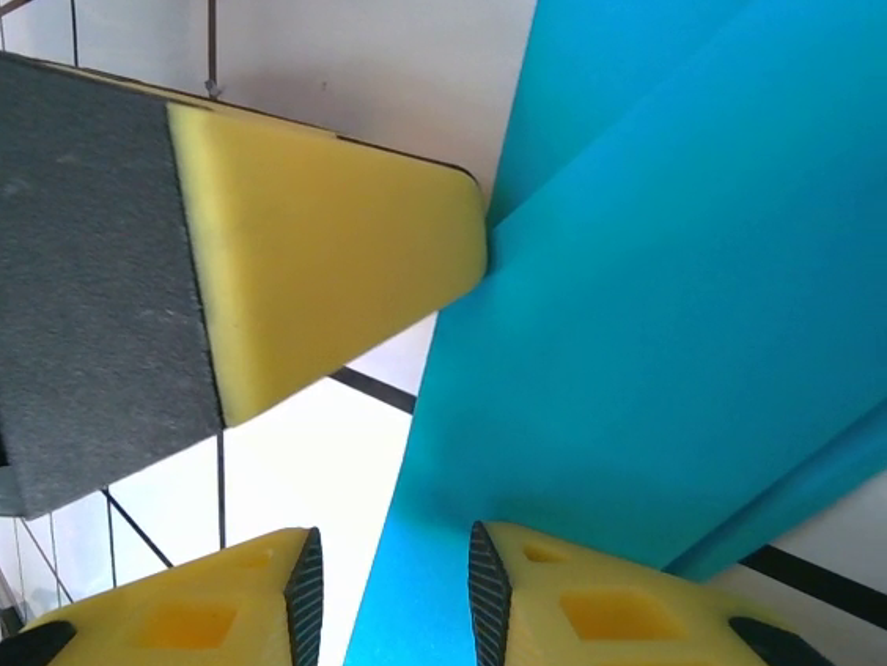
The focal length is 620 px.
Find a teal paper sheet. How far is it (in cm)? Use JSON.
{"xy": [672, 333], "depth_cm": 7.8}
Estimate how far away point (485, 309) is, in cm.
9.8
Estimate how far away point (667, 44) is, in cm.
7.4
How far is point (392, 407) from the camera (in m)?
0.121
